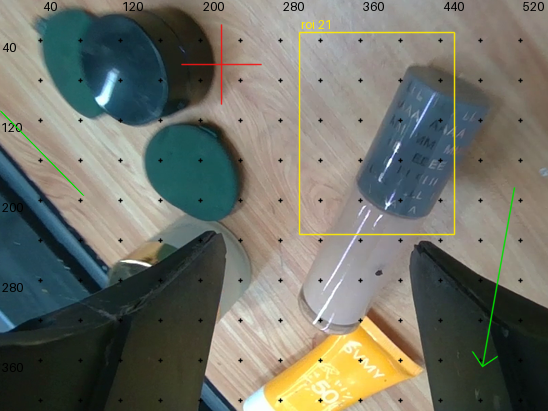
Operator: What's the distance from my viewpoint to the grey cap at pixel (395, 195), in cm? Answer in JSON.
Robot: {"value_cm": 15.1}
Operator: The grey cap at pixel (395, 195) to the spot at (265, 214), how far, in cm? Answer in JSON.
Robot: {"value_cm": 8.4}
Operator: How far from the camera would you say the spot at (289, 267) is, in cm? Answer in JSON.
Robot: {"value_cm": 22.9}
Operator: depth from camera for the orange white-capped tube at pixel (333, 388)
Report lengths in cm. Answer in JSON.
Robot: {"value_cm": 22.9}
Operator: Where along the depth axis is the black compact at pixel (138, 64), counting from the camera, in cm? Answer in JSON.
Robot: {"value_cm": 17.5}
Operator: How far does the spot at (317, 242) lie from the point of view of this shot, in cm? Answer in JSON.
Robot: {"value_cm": 21.3}
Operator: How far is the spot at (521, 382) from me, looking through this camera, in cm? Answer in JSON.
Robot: {"value_cm": 6.3}
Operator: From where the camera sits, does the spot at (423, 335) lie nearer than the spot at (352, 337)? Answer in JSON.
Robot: {"value": true}
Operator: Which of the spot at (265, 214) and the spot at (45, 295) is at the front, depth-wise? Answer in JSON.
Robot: {"value": "spot at (265, 214)"}
